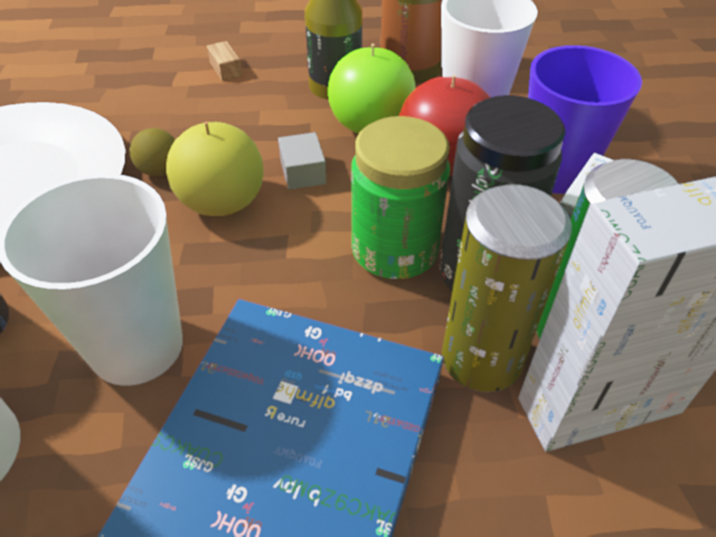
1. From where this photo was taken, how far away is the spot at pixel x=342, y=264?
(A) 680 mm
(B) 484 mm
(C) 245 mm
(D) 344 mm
B
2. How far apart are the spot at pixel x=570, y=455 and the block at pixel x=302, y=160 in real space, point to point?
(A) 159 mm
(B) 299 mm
B
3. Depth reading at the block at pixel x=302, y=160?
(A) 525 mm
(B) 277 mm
A
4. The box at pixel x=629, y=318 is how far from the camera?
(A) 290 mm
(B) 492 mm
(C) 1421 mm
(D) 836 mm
A
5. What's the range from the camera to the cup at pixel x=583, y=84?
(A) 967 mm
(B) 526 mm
B
